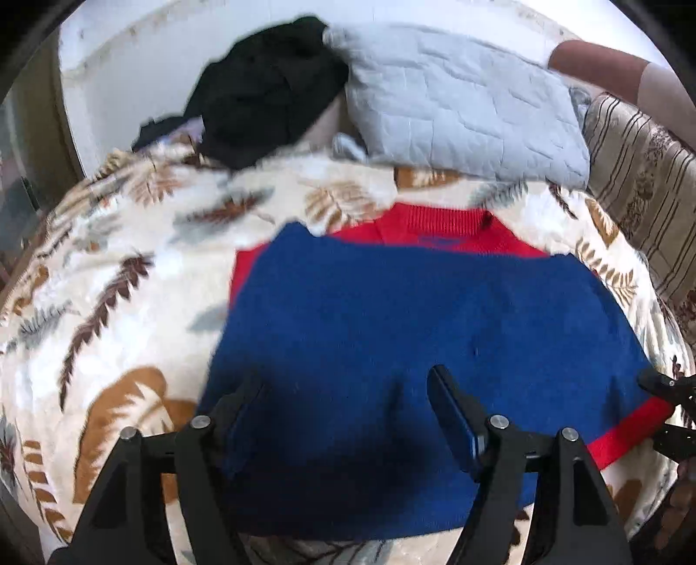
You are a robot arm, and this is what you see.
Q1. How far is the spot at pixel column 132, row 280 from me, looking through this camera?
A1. 22.7 cm

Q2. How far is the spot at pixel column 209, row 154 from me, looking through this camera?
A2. 40.3 cm

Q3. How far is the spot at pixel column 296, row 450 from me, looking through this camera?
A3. 12.7 cm

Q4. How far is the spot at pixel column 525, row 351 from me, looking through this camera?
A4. 15.6 cm

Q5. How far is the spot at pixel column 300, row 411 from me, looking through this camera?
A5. 14.0 cm

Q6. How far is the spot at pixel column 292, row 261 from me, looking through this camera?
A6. 21.8 cm

